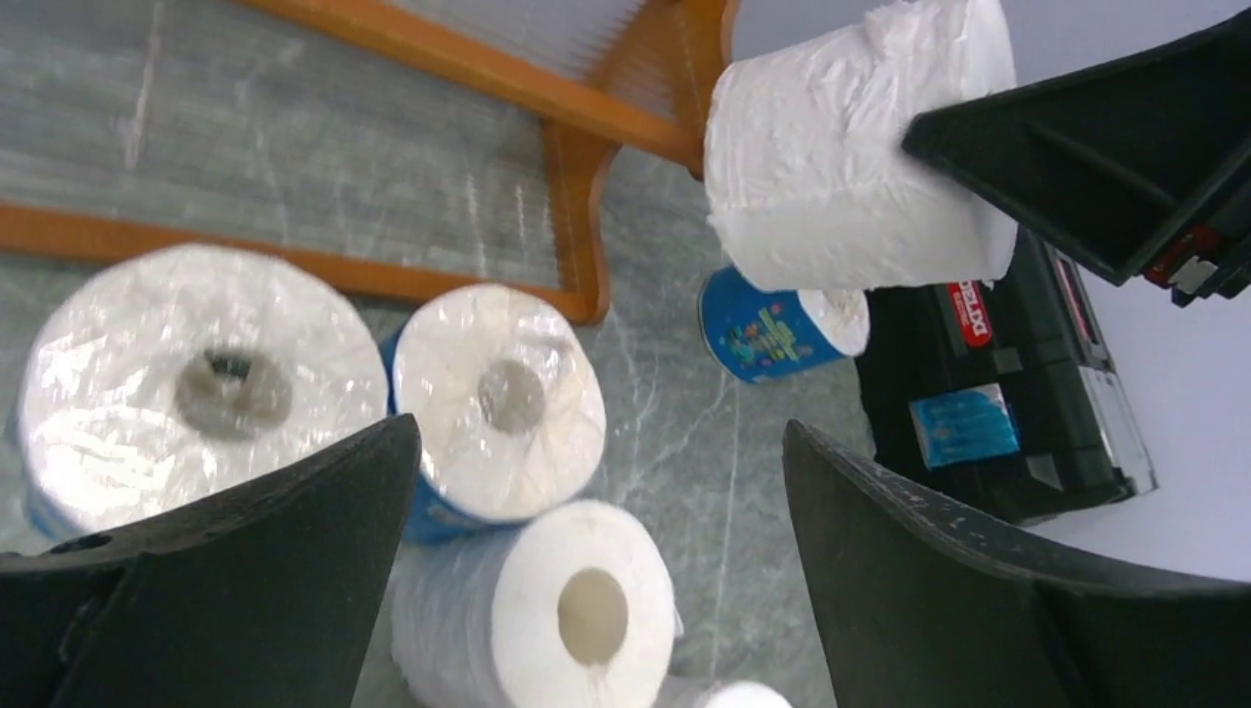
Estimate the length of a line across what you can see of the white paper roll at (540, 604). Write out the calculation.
Actual span ≈ 14.0 cm
Opposite edges: (394, 604), (673, 604)
Apparent span = 673 − 394 = 279 px
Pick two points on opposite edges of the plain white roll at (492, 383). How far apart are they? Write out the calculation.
Actual span ≈ 10.6 cm
Opposite edges: (453, 291), (545, 510)
Apparent span = √((545 − 453)² + (510 − 291)²) = 238 px
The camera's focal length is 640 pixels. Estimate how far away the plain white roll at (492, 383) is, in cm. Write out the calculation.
Depth = focal length × actual span ÷ apparent span = 640 × 10.6 ÷ 238 = 28.5 cm
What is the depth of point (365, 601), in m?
0.120
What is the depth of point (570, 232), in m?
0.469
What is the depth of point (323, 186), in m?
0.369
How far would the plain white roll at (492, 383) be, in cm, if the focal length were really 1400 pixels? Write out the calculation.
Depth = focal length × actual span ÷ apparent span = 1400 × 10.6 ÷ 238 = 62.4 cm
